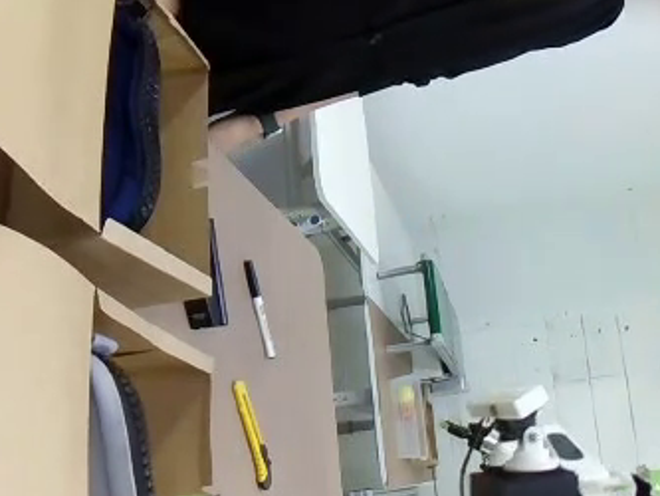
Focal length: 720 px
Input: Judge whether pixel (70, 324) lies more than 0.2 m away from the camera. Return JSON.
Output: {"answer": true}
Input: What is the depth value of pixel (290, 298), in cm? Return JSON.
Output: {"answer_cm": 111.5}
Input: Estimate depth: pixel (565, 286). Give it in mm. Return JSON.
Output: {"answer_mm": 3321}
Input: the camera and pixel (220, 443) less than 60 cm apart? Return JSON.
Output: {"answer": false}
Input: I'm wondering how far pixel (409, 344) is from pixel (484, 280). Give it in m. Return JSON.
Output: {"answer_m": 1.298}
